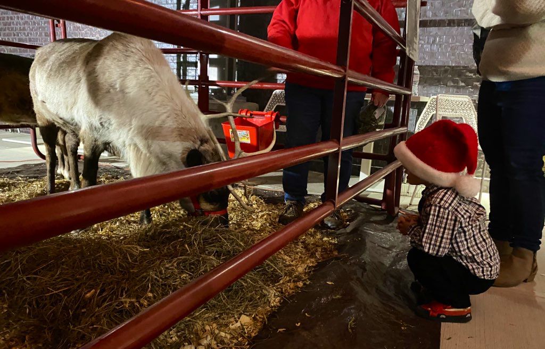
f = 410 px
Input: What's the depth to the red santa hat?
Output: In this image, the depth of the red santa hat is roughly 1.23 meters.
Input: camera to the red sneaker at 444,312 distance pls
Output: The distance from the camera to the red sneaker at 444,312 is 1.28 meters.
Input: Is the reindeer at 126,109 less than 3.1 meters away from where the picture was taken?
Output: Yes.
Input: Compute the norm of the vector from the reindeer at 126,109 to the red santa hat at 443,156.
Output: The estimated distance from the red santa hat at 443,156 to the reindeer at 126,109 is 1.18 meters.
